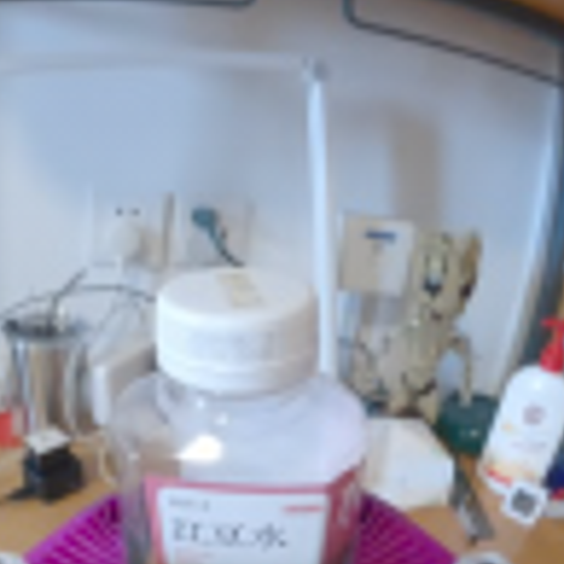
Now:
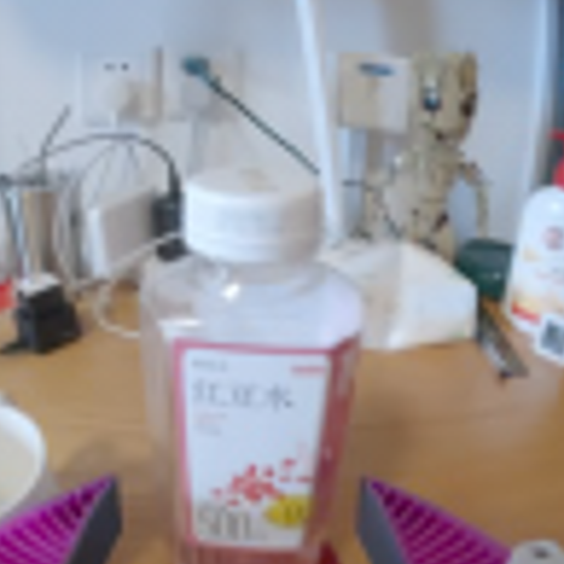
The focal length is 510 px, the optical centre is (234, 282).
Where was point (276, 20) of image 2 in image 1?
[287, 177]
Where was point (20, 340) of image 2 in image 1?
[26, 487]
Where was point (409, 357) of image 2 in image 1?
hidden
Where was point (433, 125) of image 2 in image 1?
[431, 305]
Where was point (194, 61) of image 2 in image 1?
[205, 212]
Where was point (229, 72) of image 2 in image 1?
[237, 225]
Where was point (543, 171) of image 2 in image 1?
[528, 323]
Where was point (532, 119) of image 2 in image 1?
[522, 273]
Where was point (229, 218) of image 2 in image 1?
moved
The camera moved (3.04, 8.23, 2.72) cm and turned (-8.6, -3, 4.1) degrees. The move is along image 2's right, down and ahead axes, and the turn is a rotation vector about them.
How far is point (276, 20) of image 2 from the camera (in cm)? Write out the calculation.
Same point in image 1: (287, 177)
Lens distortion: too large to triangulate
Estimated depth ≈ 50.1 cm
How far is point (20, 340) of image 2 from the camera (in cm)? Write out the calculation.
Same point in image 1: (26, 487)
Lens distortion: too large to triangulate
Estimated depth ≈ 39.7 cm
